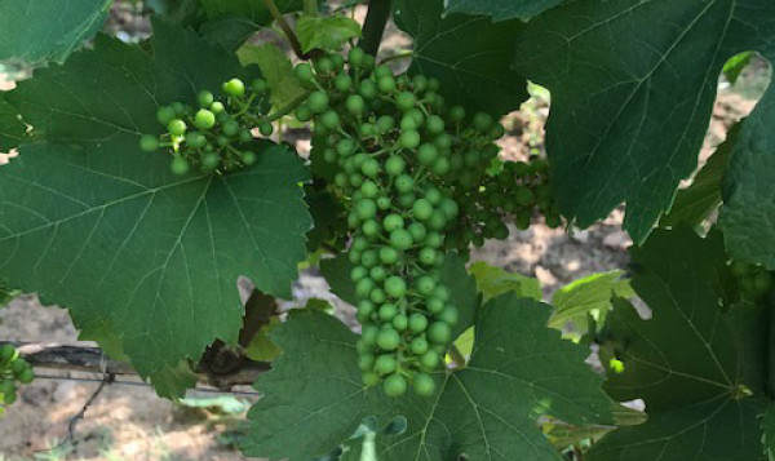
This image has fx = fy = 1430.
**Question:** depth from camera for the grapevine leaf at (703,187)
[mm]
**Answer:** About 662 millimetres

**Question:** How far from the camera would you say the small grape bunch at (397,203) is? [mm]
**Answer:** About 532 millimetres

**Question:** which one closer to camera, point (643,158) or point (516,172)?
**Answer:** Point (643,158)

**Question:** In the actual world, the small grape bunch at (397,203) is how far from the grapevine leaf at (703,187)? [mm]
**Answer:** About 193 millimetres

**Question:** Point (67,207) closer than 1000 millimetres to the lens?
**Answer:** Yes

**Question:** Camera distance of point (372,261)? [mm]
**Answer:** About 518 millimetres

